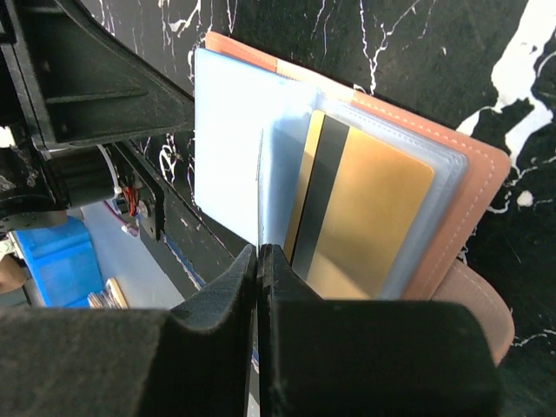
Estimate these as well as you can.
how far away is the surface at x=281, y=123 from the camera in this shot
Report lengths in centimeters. around 15.1 cm
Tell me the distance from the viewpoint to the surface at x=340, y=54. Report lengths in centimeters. around 13.2 cm
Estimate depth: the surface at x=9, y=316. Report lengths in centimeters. around 3.3 cm
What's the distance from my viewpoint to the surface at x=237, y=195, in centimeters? around 18.6 cm
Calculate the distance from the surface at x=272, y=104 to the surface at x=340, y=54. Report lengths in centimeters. around 3.6 cm
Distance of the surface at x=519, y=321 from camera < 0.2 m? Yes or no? yes
